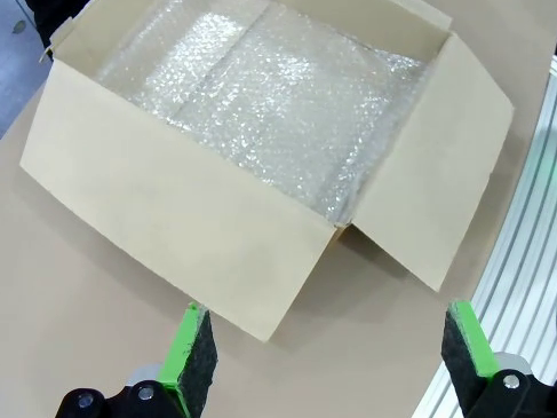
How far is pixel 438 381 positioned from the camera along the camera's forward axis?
20.71 inches

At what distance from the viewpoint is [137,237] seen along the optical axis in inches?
15.03

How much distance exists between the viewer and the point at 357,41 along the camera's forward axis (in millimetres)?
489

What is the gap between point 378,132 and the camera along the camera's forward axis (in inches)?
17.31

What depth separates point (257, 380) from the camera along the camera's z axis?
15.43 inches

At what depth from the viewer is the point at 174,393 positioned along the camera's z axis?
0.11 meters

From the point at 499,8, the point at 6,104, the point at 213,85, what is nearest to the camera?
the point at 213,85

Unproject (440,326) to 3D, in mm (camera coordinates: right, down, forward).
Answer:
(173, 128, 410)

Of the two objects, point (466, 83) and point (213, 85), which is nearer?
point (466, 83)

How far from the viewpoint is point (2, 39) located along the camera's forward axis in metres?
1.57

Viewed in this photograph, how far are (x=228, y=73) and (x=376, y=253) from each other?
0.27 meters

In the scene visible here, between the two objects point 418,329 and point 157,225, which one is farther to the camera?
point 418,329

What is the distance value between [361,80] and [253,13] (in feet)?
0.55

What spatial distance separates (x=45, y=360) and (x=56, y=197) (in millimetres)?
178

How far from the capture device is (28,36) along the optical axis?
5.152ft

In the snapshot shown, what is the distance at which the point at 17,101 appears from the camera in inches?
57.94

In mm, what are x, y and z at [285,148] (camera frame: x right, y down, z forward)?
(7, -66, 451)

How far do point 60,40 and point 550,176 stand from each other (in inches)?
30.74

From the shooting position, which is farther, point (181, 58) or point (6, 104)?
point (6, 104)

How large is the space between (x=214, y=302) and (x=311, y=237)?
0.366ft

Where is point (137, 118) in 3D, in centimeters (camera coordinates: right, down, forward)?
(-13.0, -8.2, 36.1)

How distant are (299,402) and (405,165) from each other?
25.3 centimetres

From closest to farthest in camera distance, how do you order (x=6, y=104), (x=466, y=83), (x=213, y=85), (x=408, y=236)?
1. (x=408, y=236)
2. (x=466, y=83)
3. (x=213, y=85)
4. (x=6, y=104)
